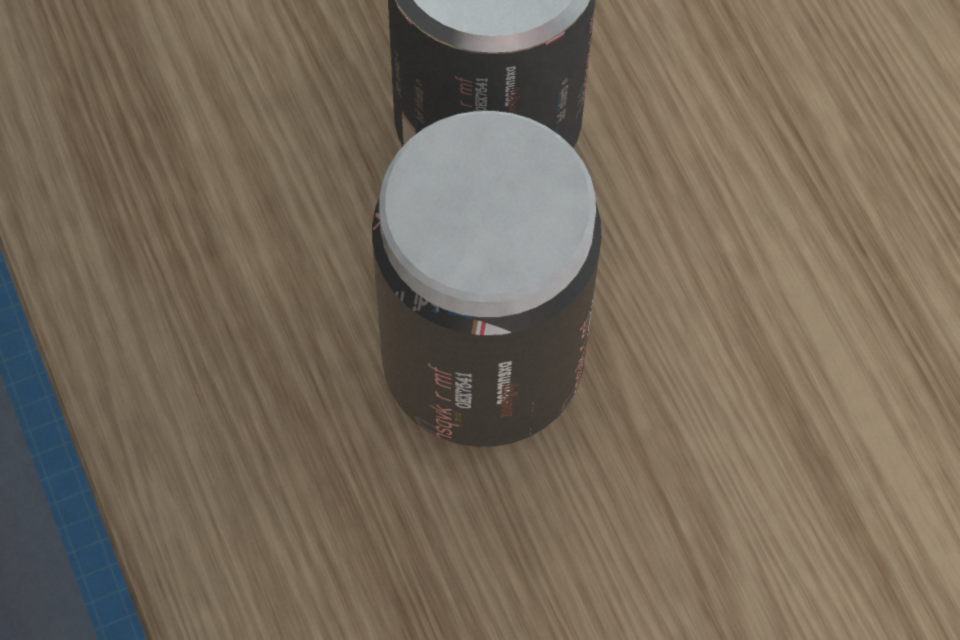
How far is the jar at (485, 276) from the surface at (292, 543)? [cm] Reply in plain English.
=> Roughly 14.8 centimetres.
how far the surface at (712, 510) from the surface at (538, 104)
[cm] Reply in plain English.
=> About 15.9 centimetres, straight-line.
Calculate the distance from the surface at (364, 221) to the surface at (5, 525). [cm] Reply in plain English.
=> About 28.8 centimetres apart.
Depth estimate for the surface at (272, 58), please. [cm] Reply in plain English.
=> Roughly 81.4 centimetres.
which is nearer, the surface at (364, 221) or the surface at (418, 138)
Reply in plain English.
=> The surface at (418, 138).
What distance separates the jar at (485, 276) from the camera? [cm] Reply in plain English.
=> Estimated at 63.7 centimetres.
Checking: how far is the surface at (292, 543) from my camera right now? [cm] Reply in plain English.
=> About 72.8 centimetres.
